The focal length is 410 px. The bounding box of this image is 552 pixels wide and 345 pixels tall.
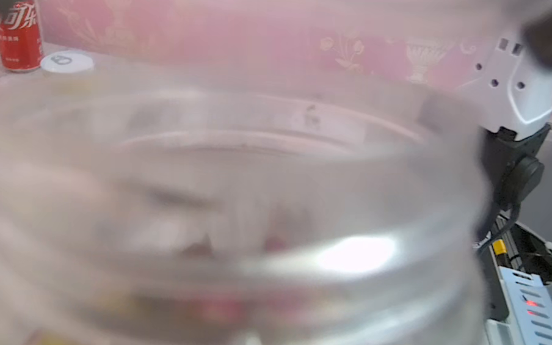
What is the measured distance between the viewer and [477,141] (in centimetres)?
40.7

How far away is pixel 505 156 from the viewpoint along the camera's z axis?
38.6cm

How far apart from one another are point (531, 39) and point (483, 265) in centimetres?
46.2

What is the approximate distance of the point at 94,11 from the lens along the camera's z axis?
751mm

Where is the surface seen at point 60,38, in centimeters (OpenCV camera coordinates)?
(-45.2, -26.4, 79.3)

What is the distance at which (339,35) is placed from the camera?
2.330ft

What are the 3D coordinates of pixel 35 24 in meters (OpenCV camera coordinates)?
(-0.390, -0.225, 0.607)

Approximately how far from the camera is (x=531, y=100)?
1.181ft

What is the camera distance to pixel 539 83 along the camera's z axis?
35.6cm

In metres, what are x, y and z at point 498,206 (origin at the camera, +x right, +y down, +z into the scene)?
(0.204, 0.028, 0.419)

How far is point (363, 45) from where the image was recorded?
71.4 cm

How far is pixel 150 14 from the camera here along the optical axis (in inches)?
29.07

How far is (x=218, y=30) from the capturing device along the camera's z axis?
0.734 metres

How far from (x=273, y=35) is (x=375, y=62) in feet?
0.597

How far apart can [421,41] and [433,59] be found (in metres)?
0.036

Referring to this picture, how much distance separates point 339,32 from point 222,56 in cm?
21.7
